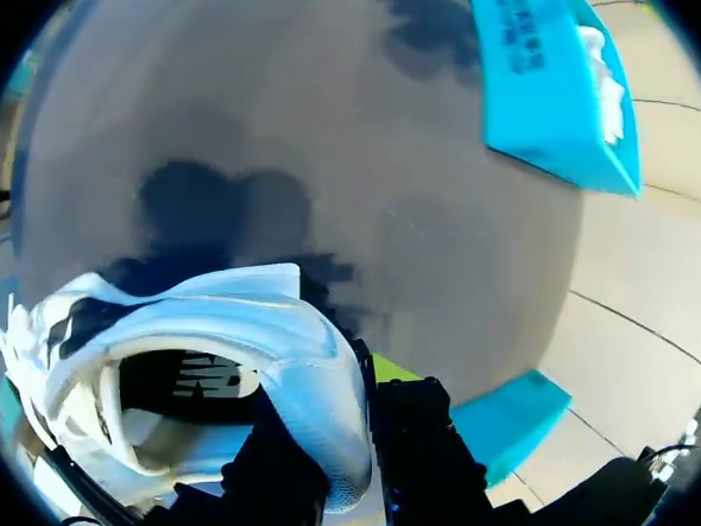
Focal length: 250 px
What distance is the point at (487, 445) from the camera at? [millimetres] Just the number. 263
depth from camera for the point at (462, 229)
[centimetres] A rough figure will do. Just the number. 25
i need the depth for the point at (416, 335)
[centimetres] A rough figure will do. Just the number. 27
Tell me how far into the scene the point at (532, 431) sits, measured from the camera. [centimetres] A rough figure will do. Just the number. 26
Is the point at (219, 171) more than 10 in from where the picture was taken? no
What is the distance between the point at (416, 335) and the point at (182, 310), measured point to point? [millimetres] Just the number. 247
